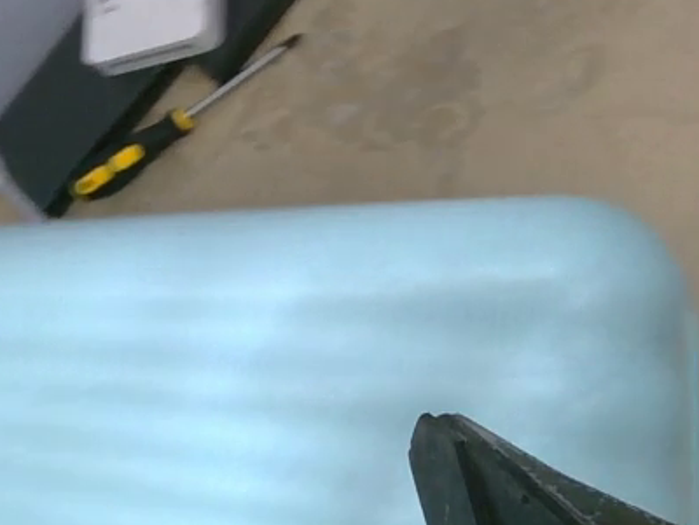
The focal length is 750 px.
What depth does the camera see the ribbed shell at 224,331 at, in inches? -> 9.4in.
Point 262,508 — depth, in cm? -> 22.2cm.
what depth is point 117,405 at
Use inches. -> 9.7in.
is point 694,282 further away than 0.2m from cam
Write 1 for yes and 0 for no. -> 1
